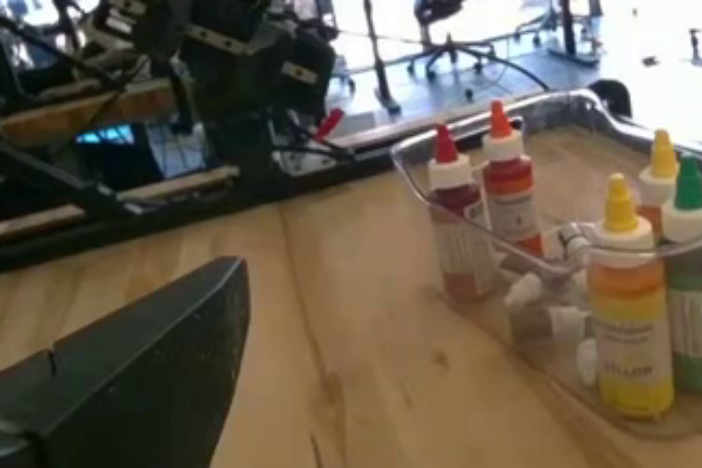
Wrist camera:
Query: How wide does the hand have to open to take the red-labelled bottle at 462,243 (cm)? Tell me briefly.
Result: The red-labelled bottle at 462,243: about 3.6 cm.
Query: Could you tell me how long the red-labelled bottle at 462,243 is in the real world (cm)? Tell me briefly.
Result: around 12.2 cm
Query: What is the direct line distance between the red-labelled bottle at 462,243 and the green cap at 694,198 (cm)? Tell me briefly.
Result: roughly 18.0 cm
